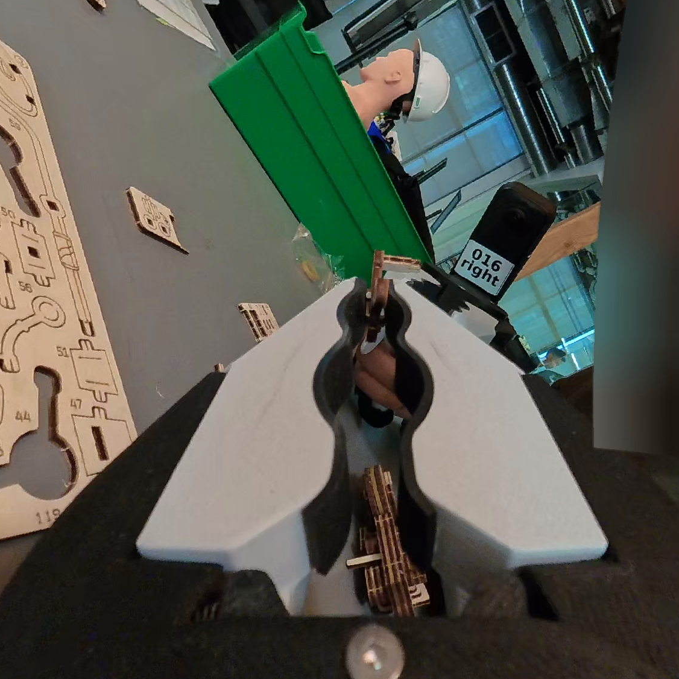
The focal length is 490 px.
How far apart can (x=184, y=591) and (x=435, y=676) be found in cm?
3.2

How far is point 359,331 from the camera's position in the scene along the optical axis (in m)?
0.130

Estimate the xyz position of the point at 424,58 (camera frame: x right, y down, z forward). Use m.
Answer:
(0.298, -0.956, 1.597)

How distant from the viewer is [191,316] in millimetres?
212

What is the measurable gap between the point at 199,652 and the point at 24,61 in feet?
0.689

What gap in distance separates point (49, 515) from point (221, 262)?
0.175 meters

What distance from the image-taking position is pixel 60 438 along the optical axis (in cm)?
12.3

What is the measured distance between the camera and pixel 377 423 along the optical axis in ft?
1.200

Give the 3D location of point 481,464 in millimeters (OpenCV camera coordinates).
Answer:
(23, 20, 75)

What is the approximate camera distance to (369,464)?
0.334 metres

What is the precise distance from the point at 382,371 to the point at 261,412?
258 millimetres

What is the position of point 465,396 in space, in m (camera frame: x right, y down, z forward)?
(0.024, 0.010, 0.088)

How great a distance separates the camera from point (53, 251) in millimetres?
151

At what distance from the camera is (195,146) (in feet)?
1.045

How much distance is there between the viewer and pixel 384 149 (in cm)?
176.6

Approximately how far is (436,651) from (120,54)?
1.053 ft

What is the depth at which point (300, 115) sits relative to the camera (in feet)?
1.423
